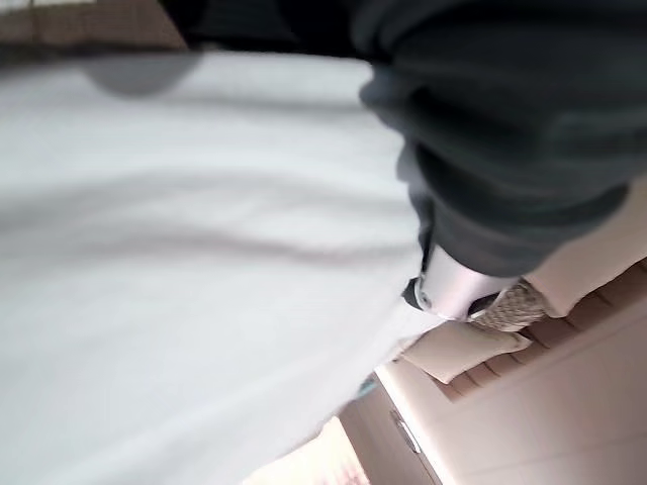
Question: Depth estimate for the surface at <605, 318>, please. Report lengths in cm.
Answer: 94.6 centimetres.

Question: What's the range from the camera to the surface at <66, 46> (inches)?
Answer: 5.7 inches.

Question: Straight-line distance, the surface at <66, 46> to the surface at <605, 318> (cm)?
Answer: 126.8 centimetres.

